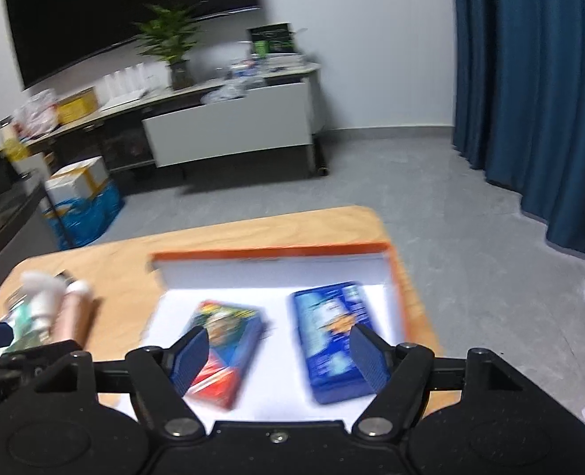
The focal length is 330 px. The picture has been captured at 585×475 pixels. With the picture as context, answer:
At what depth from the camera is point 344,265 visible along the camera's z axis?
284 millimetres

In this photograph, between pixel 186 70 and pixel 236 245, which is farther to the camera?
pixel 186 70

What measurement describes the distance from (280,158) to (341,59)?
55.6cm

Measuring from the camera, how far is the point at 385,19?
1.22m

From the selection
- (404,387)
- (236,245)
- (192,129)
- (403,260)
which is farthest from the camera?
(192,129)

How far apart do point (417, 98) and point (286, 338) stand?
5.078 feet

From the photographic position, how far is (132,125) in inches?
48.97

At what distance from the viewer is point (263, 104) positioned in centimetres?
106.7

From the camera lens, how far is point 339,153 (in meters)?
1.50

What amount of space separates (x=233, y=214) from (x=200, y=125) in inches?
13.64

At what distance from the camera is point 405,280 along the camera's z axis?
0.30 m

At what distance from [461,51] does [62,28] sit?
1.89m

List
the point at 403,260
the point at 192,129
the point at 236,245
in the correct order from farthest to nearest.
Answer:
the point at 192,129, the point at 403,260, the point at 236,245

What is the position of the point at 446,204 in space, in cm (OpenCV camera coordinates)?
(54.0, -11.8, 107.2)

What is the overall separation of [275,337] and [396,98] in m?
1.51

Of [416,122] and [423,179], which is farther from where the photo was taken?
[416,122]

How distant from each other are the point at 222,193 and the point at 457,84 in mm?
1157

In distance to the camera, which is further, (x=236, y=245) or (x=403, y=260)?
(x=403, y=260)

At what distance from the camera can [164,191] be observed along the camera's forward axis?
141.0cm

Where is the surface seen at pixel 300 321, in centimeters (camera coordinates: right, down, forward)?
(0.6, 6.1, 23.8)

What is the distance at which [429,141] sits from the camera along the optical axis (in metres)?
1.54

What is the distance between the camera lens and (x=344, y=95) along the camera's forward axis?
1476mm

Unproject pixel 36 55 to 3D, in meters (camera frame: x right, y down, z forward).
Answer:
(-1.359, -1.012, 1.179)
